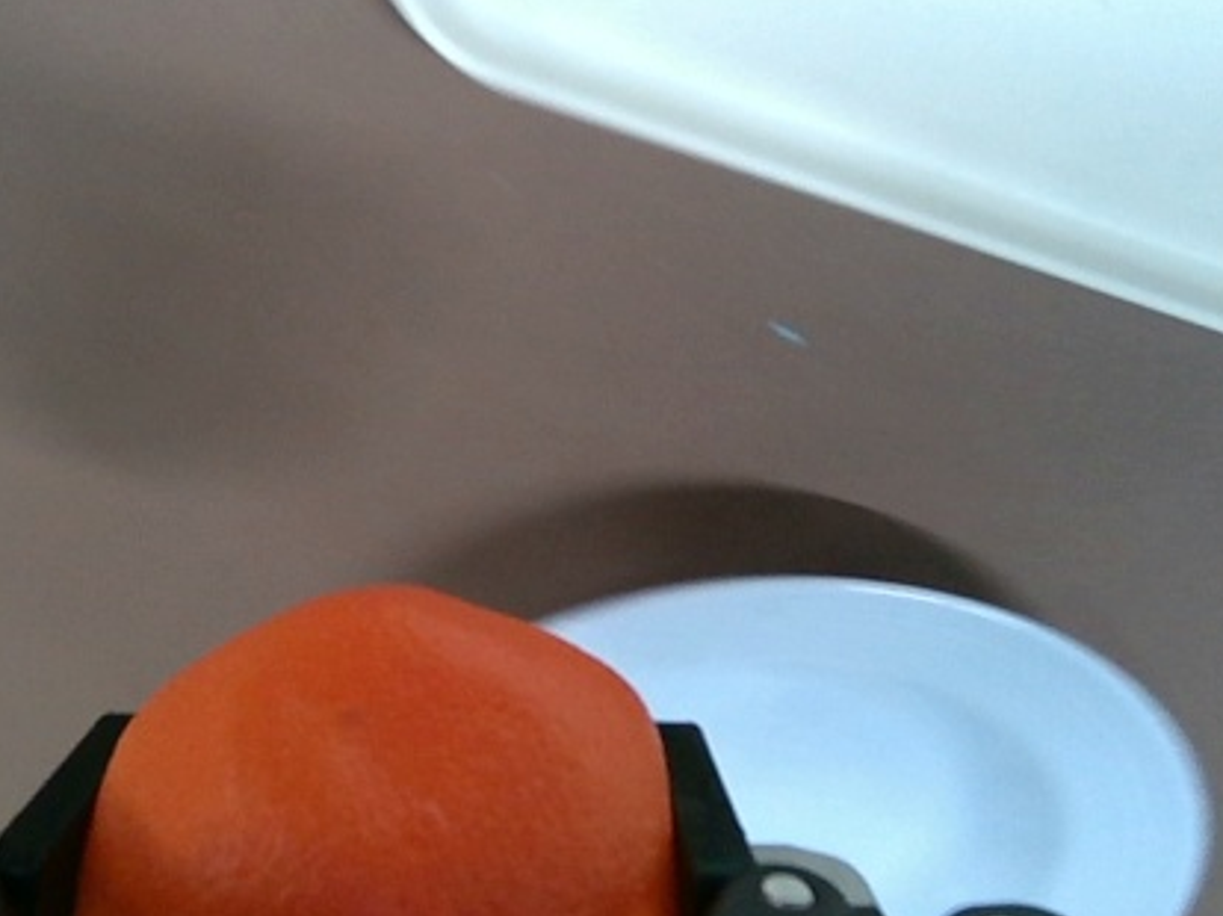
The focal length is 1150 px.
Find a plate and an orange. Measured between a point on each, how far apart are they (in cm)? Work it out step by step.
Plate: pixel (937, 743), depth ≈ 29.5 cm
Orange: pixel (379, 846), depth ≈ 11.2 cm
Gap across the image ≈ 13.9 cm
Depth gap = 29.5 − 11.2 = 18.3 cm
Straight-line distance = √(gap across the image² + depth gap²) = √(13.9² + 18.3²) = 23.0 cm
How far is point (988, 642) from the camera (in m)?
0.269
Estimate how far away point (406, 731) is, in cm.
12.1
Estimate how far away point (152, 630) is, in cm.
30.3
